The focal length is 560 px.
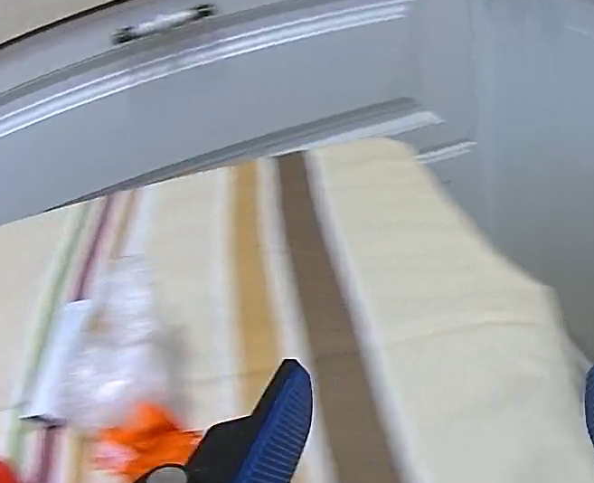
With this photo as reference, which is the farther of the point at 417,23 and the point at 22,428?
the point at 417,23

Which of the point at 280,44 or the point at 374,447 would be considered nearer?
the point at 374,447

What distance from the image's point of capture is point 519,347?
0.227m

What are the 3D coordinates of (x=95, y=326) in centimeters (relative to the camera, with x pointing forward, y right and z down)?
(30.5, -11.8, 4.7)

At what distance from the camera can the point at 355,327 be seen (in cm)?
26.1

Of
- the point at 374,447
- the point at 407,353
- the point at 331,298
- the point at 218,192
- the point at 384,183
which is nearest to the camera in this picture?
the point at 374,447

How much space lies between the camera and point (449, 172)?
0.808 metres

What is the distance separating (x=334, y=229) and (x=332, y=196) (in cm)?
3.8

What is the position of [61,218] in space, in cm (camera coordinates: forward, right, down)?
(42.4, -19.4, -1.7)

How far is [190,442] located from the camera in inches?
7.68

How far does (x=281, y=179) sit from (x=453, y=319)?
0.607 ft

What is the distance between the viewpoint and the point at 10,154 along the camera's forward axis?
0.623m

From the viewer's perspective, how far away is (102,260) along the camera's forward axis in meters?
0.361

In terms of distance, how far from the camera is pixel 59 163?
25.40 inches

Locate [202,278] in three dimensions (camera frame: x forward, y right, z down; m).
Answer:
(0.319, -0.055, 0.021)

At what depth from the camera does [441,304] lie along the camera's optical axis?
0.261 meters

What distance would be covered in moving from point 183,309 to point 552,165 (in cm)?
53.9

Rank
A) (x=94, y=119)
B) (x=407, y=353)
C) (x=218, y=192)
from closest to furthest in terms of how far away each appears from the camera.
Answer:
1. (x=407, y=353)
2. (x=218, y=192)
3. (x=94, y=119)

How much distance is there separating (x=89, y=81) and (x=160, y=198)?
0.945 feet

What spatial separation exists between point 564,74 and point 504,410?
1.640 feet

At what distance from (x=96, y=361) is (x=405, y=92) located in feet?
1.958

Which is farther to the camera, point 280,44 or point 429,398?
point 280,44

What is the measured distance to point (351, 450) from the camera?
20.7cm
